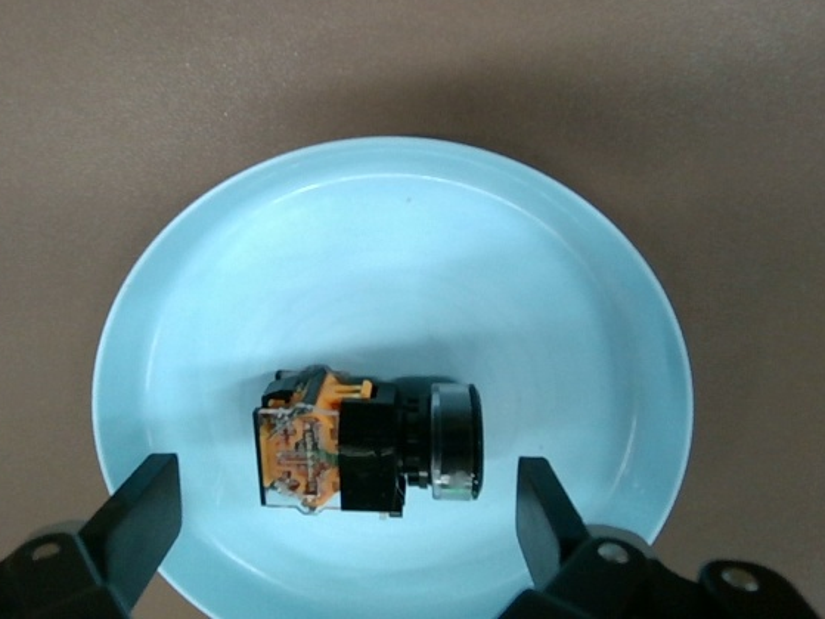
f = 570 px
[request] the plate at <384, 256> less than 17 cm from the end effector fingertips
Return a boolean.
[reply] True
